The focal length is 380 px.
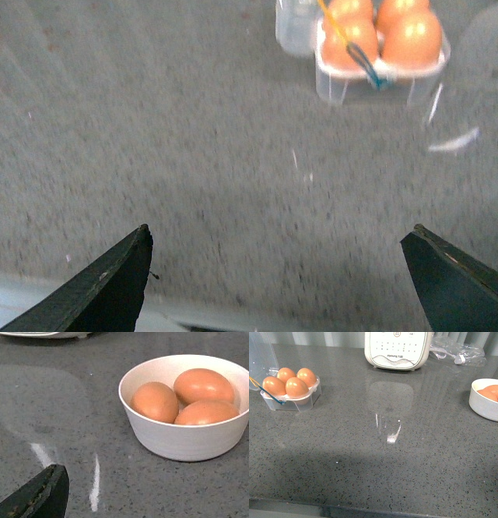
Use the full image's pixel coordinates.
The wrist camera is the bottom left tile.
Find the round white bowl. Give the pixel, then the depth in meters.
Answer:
(189, 438), 0.283 meters

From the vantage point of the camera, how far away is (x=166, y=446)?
30.0cm

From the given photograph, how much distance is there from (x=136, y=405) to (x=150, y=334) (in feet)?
0.815

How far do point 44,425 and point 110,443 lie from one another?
72 millimetres

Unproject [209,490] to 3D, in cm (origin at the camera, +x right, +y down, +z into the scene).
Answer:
(6.4, 5.0, 28.6)

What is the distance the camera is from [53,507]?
0.322 feet

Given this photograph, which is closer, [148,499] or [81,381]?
[148,499]

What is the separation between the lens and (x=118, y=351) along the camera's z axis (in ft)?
1.633

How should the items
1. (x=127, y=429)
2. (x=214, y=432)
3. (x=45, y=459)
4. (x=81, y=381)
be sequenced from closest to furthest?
(x=214, y=432), (x=45, y=459), (x=127, y=429), (x=81, y=381)

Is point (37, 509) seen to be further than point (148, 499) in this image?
No

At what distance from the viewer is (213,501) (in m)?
0.277

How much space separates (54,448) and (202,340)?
277mm

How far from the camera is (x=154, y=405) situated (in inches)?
12.44

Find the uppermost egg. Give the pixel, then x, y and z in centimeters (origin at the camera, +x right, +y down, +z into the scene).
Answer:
[204, 388], at (7.2, -3.3, 33.7)

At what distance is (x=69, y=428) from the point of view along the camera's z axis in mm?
367

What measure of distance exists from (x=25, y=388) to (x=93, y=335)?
155 millimetres

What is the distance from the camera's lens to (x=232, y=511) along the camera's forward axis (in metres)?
0.268

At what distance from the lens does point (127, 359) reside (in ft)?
1.576

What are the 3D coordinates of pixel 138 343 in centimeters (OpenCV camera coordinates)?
(1.9, -11.1, 51.5)
